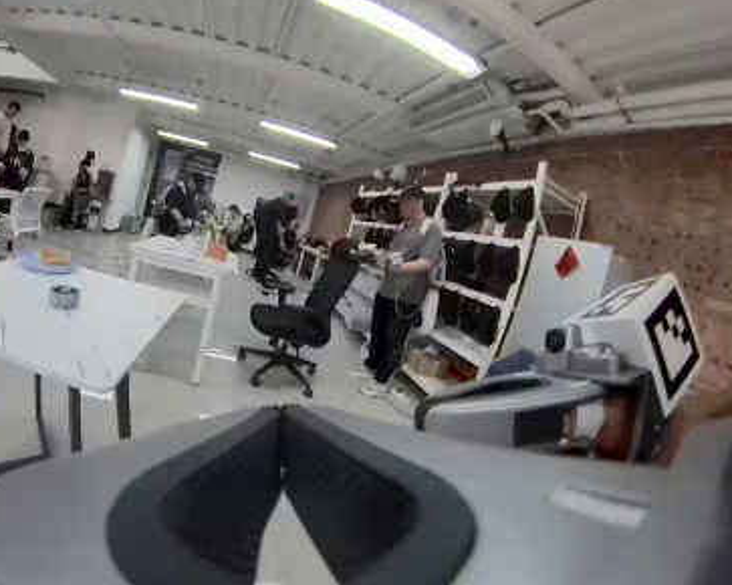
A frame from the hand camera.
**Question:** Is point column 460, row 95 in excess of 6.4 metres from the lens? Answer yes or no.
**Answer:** no

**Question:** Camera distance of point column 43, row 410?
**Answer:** about 0.86 metres

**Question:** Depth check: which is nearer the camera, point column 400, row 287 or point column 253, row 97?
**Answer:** point column 400, row 287

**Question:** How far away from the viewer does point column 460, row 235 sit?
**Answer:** about 2.64 metres

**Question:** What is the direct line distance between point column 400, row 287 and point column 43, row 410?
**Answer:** about 2.48 metres

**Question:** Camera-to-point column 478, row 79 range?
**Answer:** about 2.37 metres

